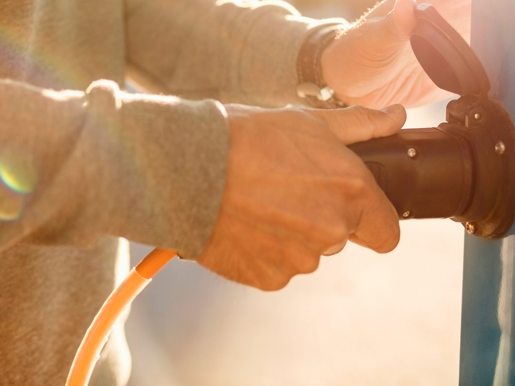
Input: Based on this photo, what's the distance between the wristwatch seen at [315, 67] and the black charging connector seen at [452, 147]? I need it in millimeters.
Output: around 209 mm
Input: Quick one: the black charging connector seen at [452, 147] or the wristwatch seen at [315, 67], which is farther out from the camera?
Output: the wristwatch
